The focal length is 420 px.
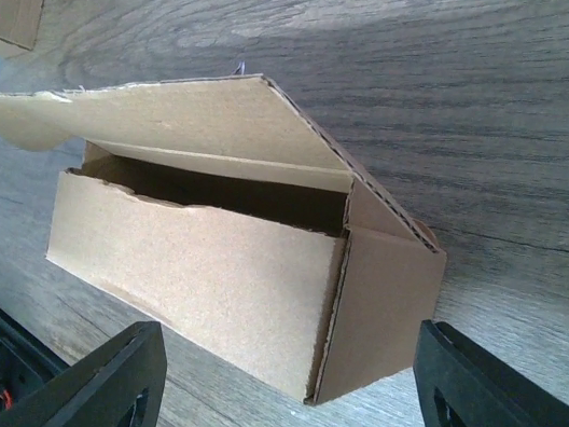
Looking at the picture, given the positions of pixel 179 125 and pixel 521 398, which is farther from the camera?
pixel 179 125

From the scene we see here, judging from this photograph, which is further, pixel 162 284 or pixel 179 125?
pixel 162 284

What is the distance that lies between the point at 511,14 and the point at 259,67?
151 millimetres

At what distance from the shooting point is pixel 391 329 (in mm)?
153

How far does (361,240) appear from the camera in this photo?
12.3 cm

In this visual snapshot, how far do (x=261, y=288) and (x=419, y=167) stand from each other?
0.111 m

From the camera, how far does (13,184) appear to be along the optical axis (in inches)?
19.68

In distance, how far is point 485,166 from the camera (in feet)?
0.610

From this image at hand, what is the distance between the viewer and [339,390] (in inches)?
5.12

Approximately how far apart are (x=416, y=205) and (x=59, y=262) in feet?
0.600

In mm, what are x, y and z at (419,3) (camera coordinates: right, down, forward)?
(71, -109, 213)

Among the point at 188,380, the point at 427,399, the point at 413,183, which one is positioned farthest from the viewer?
the point at 188,380

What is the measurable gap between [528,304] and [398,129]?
9.9cm

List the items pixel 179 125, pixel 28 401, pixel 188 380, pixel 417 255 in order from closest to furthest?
pixel 28 401 → pixel 179 125 → pixel 417 255 → pixel 188 380

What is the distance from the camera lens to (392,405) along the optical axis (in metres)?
0.200

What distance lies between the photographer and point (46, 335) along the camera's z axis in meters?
0.404

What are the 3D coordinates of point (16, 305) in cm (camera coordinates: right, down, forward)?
(-28.8, 9.9, 45.3)

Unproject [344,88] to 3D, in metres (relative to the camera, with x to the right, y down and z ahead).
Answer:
(0.034, -0.071, 0.235)

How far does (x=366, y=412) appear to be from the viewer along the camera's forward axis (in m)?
0.207

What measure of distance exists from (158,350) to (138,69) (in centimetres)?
33.0

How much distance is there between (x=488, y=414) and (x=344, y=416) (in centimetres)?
16.1

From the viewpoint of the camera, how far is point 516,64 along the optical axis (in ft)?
0.598

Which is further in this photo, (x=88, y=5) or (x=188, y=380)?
(x=88, y=5)
